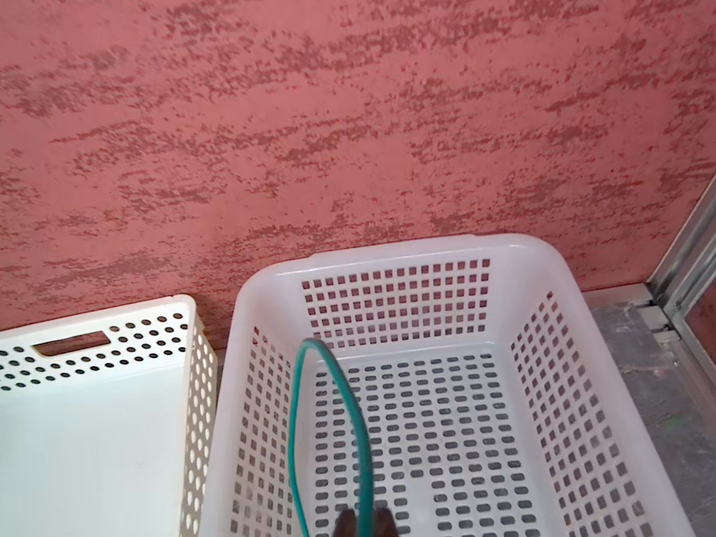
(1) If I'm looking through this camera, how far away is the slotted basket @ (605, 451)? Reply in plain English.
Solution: The camera is 0.261 m from the slotted basket @ (605, 451).
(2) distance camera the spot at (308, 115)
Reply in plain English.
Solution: Around 0.287 m.
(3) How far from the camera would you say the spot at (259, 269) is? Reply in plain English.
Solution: 0.379 m, roughly.
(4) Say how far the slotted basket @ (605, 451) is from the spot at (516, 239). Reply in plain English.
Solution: 0.161 m
